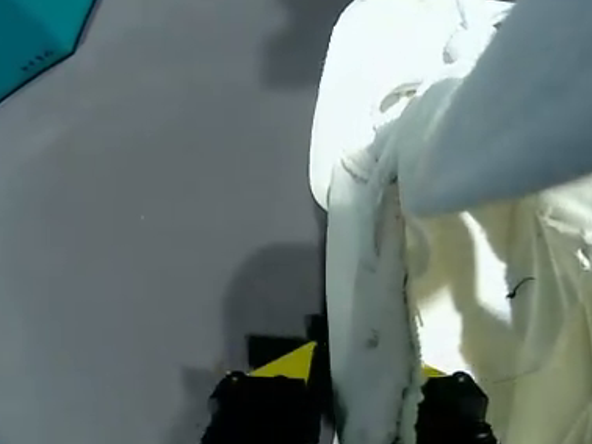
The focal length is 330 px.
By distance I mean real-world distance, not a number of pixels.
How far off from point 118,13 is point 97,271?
0.732 ft

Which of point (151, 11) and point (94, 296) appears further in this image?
point (151, 11)

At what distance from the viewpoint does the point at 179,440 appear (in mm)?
162

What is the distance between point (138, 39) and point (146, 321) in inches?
8.03

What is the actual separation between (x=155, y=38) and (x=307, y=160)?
0.162 m

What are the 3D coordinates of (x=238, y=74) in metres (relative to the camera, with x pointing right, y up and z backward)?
(-0.038, 0.089, -0.188)

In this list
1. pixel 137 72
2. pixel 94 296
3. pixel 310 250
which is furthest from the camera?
pixel 137 72

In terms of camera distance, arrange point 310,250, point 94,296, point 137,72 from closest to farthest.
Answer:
point 310,250, point 94,296, point 137,72

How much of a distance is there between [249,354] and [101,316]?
10.6cm

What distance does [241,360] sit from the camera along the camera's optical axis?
0.162 m

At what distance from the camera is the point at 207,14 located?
0.666ft

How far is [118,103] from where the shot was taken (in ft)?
0.668

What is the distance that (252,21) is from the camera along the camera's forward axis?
194 mm

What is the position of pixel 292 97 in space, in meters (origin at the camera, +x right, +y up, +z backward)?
(-0.004, 0.070, -0.179)

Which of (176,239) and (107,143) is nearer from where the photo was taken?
(176,239)

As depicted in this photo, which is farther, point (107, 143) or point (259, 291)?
point (107, 143)

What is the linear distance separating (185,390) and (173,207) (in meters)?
0.104

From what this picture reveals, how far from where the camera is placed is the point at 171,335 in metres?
0.171

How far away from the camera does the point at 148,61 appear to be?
205 millimetres

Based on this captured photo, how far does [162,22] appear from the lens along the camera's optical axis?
211 millimetres

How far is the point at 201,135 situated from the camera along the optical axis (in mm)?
185

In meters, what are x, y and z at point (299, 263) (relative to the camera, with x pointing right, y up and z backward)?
(0.002, -0.020, -0.164)

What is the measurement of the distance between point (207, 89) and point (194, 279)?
0.112 metres
